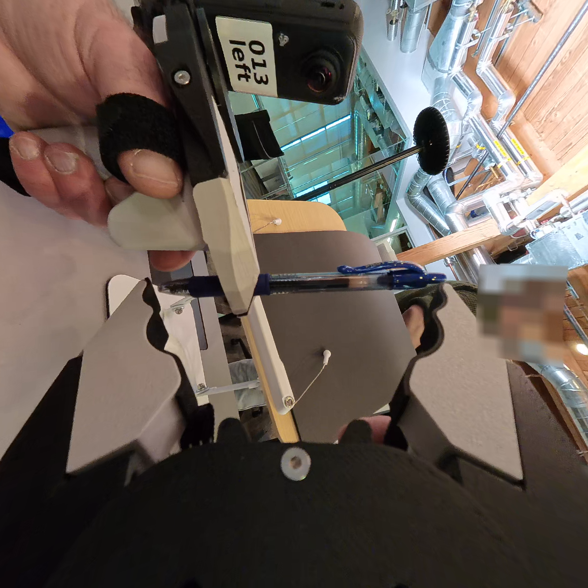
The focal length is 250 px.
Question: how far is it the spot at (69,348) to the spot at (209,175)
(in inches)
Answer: 10.5 inches

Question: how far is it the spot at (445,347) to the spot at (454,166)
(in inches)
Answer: 184.7 inches

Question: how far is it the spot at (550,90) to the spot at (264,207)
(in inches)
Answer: 141.2 inches

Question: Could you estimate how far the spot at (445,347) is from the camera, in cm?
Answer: 8.3 centimeters

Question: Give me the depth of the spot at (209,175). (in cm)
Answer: 9.6 centimeters

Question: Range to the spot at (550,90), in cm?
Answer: 230.3 centimeters

